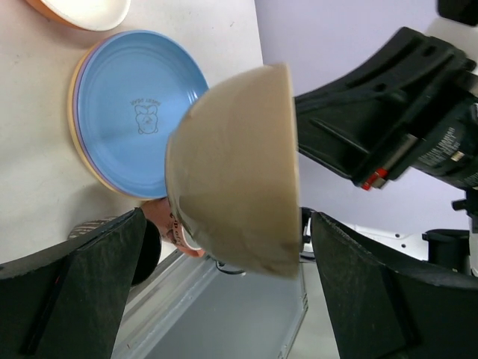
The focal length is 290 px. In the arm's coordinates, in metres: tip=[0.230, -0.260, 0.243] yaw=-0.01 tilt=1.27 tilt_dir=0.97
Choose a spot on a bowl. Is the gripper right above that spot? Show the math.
Bowl: pixel (231, 164)
Going straight down, the gripper lands at: (12, 203)
Gap right in the image ≈ -0.030 m (as if seen from straight overhead; perspective puts the point's pixel right of the landing spot)
Gap up in the image ≈ 0.023 m
Image right, in the arm's axes = (cos(yaw), sin(yaw)) = (cos(-0.01), sin(-0.01)) = (1.000, -0.010)
Image up, in the arm's axes = (-sin(yaw), cos(yaw)) = (0.010, 1.000)
Move = gap right × image right + gap up × image up = -0.030 × (1.000, -0.010) + 0.023 × (0.010, 1.000) = (-0.030, 0.023) m
Target = tip + move = (0.230, -0.260) + (-0.030, 0.023) = (0.200, -0.237) m
Length of the move = √((-0.030)² + 0.023²) = 0.038 m
Lined up (within 0.02 m)? 0.038 ≥ 0.02, so no
